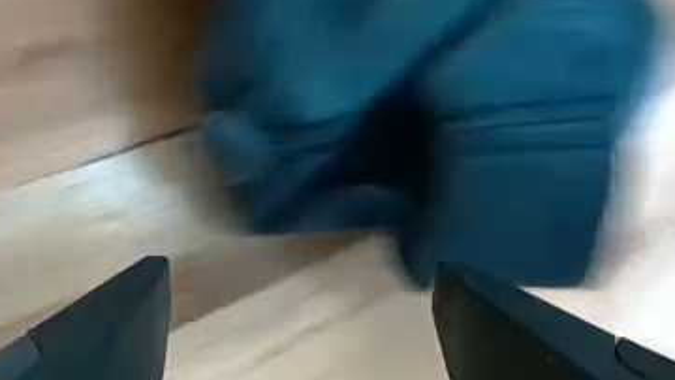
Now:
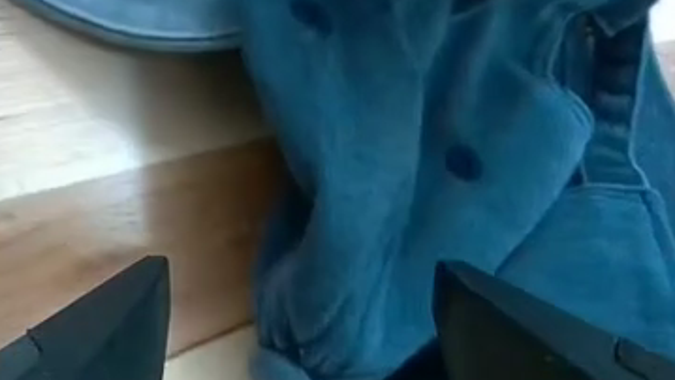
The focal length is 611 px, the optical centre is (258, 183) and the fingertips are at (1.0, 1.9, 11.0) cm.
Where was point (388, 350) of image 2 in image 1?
[333, 96]
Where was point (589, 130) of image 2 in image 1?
out of view
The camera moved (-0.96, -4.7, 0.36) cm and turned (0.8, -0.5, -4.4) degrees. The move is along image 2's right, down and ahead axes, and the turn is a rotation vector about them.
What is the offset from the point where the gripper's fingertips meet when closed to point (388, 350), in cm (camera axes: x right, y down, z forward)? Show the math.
Same point in image 1: (333, 96)
Lens distortion: small
Without the rotation = (333, 96) rotated by (-0.8, 0.5, 4.4) degrees = (344, 111)
Disparity in y = 111 - 350 = -239 px
Pixels from centre = 111 - 183 = -72 px
Depth = (focal length * move down - pixels from centre * move ahead) / disparity = (611 * (-4.7) - (-72) * 0.36) / (-239) = (-2871.7 - (-25.92)) / (-239) = -2845.78 / (-239) = 11.9 cm
Right of the camera = (x - centre x) * depth / focal length = (388 - 258) * 11.9 / 611 = 2.5 cm
Down from the camera = (y - centre y) * depth / focal length = (350 - 183) * 11.9 / 611 = 3.3 cm
From the fingertips = (right, down, depth) - fingertips = (2.5, 3.3, 11.9) - (1.0, 1.9, 11.0) = (1.5, 1.4, 0.9) cm
Would closing now pinch that exact spot? maybe
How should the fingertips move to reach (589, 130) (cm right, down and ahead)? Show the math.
Same point in image 1: out of view, so can't triangulate
Estimated depth ~ 16.2 cm
Right of the camera = (x - centre x) * depth / focal length = (589 - 258) * 16.2 / 611 = 8.8 cm
Down from the camera = (y - centre y) * depth / focal length = (130 - 183) * 16.2 / 611 = -1.4 cm
From the fingertips = (right, down, depth) - fingertips = (8.8, -1.4, 16.2) - (1.0, 1.9, 11.0) = (7.8, -3.3, 5.2) cm
Would closing now pinch that exact spot? no
